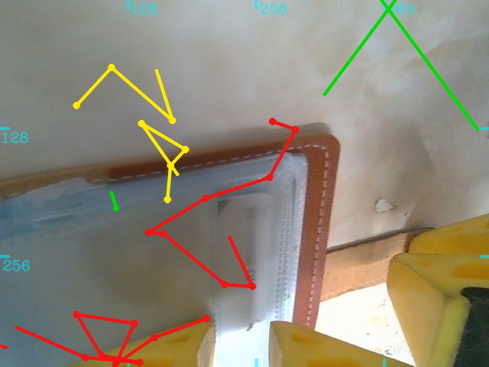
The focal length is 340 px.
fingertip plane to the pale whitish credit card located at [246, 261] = 6 mm
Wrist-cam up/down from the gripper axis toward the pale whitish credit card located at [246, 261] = up
